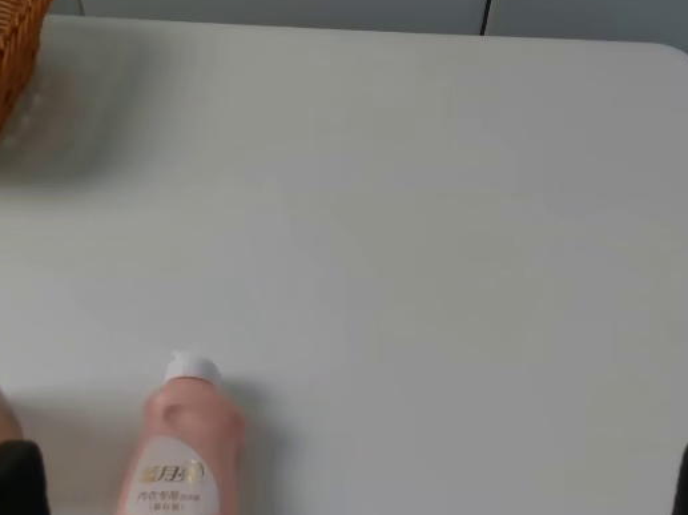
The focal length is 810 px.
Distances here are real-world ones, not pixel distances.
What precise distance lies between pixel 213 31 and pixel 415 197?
24.0cm

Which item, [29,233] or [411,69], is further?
[411,69]

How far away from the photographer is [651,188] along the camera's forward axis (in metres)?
0.57

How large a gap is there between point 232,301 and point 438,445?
14.6 cm

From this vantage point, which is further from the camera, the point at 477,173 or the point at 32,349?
the point at 477,173

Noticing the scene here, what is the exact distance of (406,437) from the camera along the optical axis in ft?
1.39

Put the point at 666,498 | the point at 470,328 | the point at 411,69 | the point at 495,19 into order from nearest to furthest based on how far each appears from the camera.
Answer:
the point at 666,498, the point at 470,328, the point at 411,69, the point at 495,19

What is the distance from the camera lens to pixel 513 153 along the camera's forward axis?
583 mm

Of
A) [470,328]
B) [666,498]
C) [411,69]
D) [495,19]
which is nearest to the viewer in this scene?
[666,498]

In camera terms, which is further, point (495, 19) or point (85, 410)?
point (495, 19)

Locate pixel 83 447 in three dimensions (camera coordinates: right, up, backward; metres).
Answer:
(-0.131, -0.096, -0.408)

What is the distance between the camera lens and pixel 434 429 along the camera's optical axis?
16.90 inches

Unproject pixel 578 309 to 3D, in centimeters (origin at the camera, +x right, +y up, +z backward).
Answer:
(14.1, -3.1, -49.1)

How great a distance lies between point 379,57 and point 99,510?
1.349ft

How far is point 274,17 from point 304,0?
33 mm

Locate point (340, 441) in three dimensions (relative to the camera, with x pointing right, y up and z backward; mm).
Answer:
(-2, -95, -421)

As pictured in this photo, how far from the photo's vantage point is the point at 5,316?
45.9 cm

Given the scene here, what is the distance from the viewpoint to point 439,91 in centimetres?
62.7

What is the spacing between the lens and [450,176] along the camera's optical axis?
22.14 inches

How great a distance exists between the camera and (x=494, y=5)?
0.76 metres

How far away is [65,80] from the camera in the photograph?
0.60 m

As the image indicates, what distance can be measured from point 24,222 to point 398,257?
235 millimetres

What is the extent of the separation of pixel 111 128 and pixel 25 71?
69 mm
